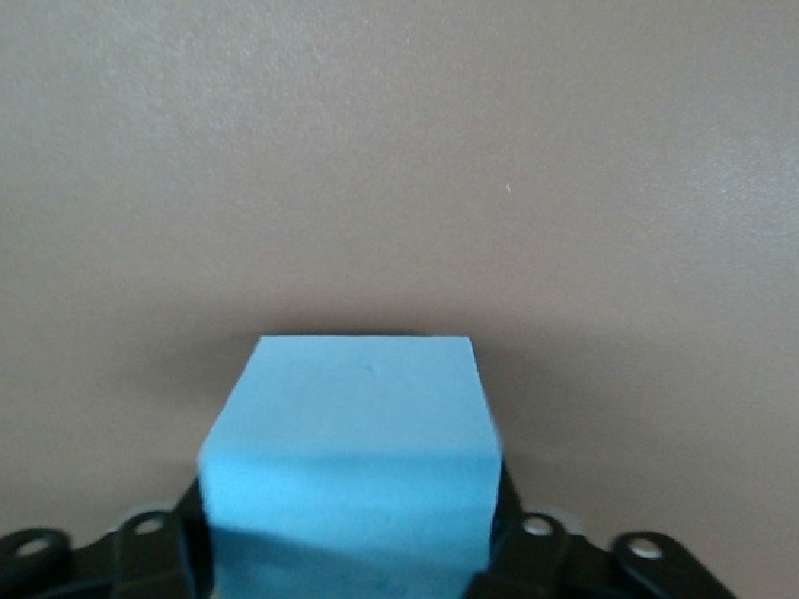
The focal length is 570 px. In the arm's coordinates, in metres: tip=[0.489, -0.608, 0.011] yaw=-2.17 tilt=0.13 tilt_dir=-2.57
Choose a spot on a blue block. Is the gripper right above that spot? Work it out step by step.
Blue block: at (351, 467)
Going straight down, the gripper lands at: (360, 469)
Error right in the picture ≈ -0.004 m
Error up in the picture ≈ 0.025 m
Picture right, in the arm's axes = (cos(yaw), sin(yaw)) = (cos(-2.17), sin(-2.17)) = (-0.564, -0.826)
Picture up, in the arm's axes = (-sin(yaw), cos(yaw)) = (0.826, -0.564)
Move = error right × picture right + error up × picture up = -0.004 × (-0.564, -0.826) + 0.025 × (0.826, -0.564) = (0.023, -0.011) m
Target = tip + move = (0.489, -0.608) + (0.023, -0.011) = (0.512, -0.619) m
Length of the move = √(0.023² + (-0.011)²) = 0.025 m
Lined up (within 0.02 m)? 0.025 ≥ 0.02, so no
